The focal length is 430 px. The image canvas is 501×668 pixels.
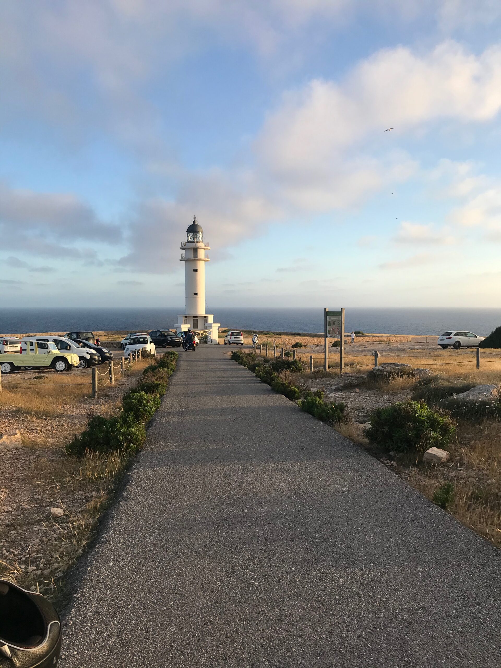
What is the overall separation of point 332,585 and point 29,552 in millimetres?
2936

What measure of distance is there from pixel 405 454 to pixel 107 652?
5.15 metres

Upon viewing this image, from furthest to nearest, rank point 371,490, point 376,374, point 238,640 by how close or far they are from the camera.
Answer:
point 376,374
point 371,490
point 238,640

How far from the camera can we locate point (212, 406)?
10.9m

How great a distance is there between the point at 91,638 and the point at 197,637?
0.67 meters

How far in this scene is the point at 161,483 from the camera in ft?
18.2

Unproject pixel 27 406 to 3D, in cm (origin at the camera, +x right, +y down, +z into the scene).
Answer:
(-582, 190, 1123)

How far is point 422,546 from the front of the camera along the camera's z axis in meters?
3.89

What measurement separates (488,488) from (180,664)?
4.30 meters

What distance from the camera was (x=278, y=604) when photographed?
3.03 metres

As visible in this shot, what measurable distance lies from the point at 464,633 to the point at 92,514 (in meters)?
3.83

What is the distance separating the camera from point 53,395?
13.3 metres

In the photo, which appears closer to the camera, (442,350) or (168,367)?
(168,367)

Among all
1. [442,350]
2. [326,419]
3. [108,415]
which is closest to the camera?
[326,419]

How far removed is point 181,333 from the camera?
132 ft

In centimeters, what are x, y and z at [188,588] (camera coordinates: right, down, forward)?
(-47, 191, 324)

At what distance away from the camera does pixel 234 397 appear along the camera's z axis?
12070 mm

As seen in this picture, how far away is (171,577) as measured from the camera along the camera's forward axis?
339 cm

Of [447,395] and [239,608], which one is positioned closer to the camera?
[239,608]

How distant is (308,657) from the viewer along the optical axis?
101 inches

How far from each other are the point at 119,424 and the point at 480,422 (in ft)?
21.9

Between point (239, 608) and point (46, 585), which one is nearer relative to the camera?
point (239, 608)

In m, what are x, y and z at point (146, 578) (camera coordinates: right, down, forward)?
(-0.82, 1.92, 3.39)
